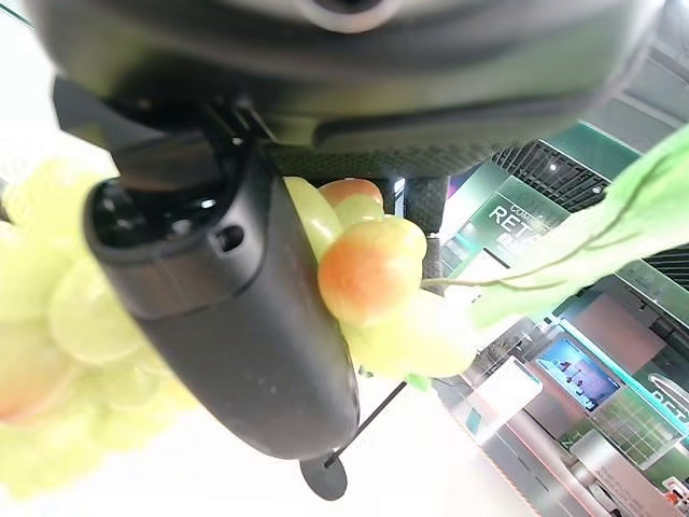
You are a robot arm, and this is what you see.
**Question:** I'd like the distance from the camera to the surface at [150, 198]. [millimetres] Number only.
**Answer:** 57

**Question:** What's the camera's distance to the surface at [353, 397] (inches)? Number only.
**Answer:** 3.6

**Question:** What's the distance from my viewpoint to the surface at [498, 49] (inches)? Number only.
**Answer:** 1.6

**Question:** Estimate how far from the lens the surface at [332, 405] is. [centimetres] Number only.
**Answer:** 8.1

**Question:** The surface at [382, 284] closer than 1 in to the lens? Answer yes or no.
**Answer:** No.

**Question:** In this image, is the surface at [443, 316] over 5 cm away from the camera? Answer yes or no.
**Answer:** Yes.

